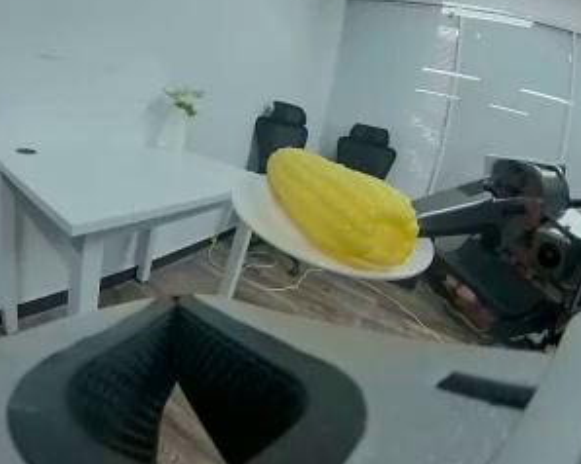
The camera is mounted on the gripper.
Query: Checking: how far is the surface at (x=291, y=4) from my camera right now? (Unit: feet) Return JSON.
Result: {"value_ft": 7}
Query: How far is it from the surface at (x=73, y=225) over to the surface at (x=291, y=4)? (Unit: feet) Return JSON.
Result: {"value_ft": 9}
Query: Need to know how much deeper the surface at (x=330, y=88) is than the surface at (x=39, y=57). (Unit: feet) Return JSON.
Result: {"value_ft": 8}
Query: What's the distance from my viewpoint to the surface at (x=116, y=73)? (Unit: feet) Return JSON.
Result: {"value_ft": 3}
